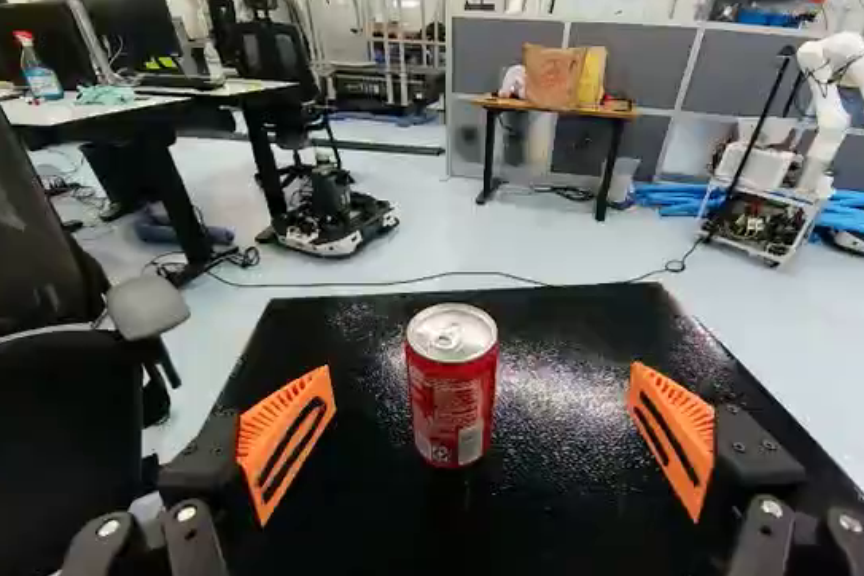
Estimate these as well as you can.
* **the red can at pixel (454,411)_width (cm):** 5.2
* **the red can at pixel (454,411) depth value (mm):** 228
